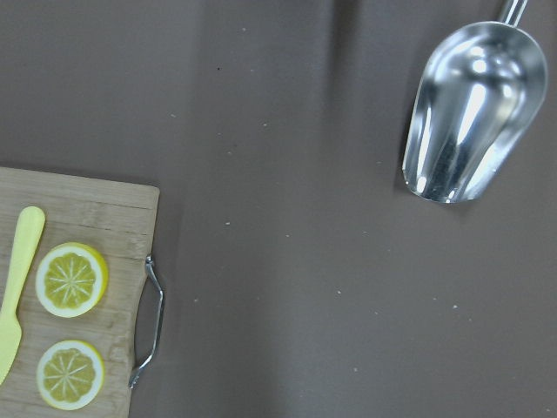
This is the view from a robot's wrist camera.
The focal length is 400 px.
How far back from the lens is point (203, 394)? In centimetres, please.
36.0 cm
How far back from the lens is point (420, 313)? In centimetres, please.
35.8 cm
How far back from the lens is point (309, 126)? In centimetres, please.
36.8 cm
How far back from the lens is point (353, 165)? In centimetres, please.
36.5 cm
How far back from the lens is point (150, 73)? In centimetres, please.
37.4 cm
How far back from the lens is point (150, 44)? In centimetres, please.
37.5 cm
